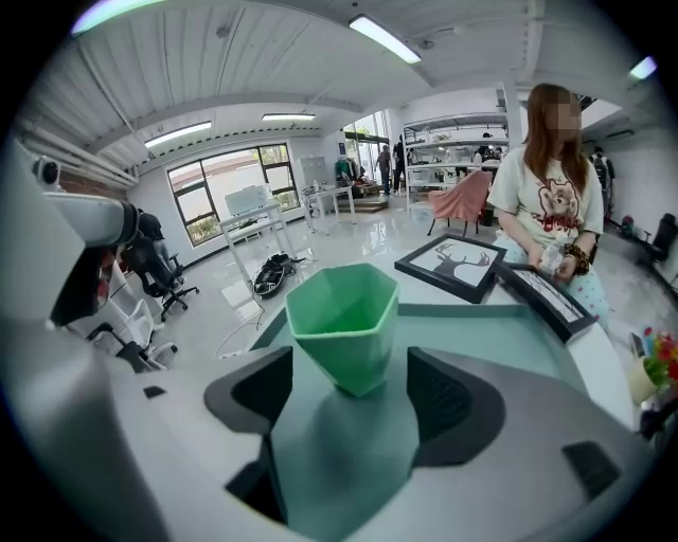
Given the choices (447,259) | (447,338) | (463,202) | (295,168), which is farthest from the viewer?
(295,168)

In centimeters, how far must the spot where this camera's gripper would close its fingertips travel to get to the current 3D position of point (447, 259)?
25.7

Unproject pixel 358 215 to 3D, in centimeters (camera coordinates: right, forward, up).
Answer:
(39.1, 380.9, 134.6)

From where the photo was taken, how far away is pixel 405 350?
14.1cm

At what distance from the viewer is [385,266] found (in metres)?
0.294

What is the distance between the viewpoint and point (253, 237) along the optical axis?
4027mm

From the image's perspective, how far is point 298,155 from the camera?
410.2cm

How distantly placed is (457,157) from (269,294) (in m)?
3.520

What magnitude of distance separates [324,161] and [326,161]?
254mm

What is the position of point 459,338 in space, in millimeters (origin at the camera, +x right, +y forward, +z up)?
(120, 136, -71)

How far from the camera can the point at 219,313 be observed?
139.1cm

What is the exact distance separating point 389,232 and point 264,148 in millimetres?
4319

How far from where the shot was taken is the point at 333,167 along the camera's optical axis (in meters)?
4.884

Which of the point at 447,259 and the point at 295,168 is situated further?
the point at 295,168

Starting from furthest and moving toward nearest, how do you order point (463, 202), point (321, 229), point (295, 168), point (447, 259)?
point (295, 168) → point (321, 229) → point (463, 202) → point (447, 259)

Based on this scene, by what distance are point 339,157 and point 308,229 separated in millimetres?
3388

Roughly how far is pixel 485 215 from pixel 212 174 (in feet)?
19.702

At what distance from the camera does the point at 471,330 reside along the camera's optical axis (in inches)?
5.46

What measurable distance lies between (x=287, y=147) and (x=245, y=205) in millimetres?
3750

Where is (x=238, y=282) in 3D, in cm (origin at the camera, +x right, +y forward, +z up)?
(-140.0, 193.2, -16.5)

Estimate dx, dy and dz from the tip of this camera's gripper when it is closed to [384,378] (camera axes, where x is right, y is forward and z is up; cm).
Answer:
(4.2, 1.2, -3.9)

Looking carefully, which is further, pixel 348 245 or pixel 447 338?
pixel 348 245

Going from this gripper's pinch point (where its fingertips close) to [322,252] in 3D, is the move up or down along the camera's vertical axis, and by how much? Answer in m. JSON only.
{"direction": "up", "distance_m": 0.296}

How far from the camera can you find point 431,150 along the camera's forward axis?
243.4 cm

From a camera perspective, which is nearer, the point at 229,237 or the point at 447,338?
the point at 447,338

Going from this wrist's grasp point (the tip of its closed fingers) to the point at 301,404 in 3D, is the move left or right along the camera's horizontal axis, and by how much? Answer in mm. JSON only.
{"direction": "left", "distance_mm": 28}

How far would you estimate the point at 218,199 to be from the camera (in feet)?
11.314
